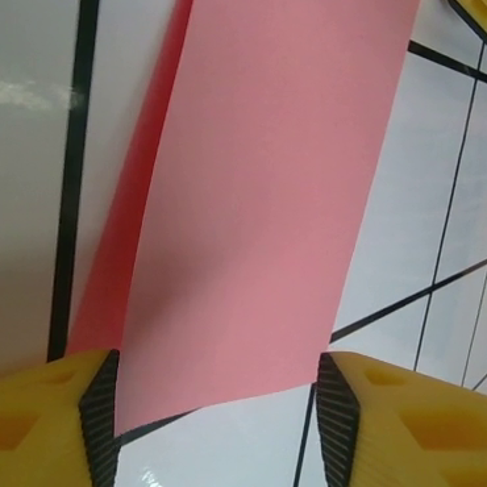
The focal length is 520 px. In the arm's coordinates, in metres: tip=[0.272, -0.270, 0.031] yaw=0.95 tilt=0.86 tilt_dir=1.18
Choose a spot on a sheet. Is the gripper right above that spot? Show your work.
Sheet: pixel (282, 129)
Spot straight below the gripper: (138, 328)
Offset right in the picture ~ 0.047 m
Offset up in the picture ~ 0.036 m
Picture right, in the arm's axes = (cos(yaw), sin(yaw)) = (cos(0.95), sin(0.95)) = (0.582, 0.813)
Picture up, in the arm's axes = (-sin(yaw), cos(yaw)) = (-0.813, 0.582)
Move = offset right * picture right + offset up * picture up = 0.047 * (0.582, 0.813) + 0.036 * (-0.813, 0.582) = (-0.002, 0.059) m
Goal = tip + move = (0.272, -0.270) + (-0.002, 0.059) = (0.270, -0.211) m
Distance to move = sqrt((-0.002)**2 + 0.059**2) = 0.059 m
Lined up (within 0.02 m)? 0.059 >= 0.02, so no
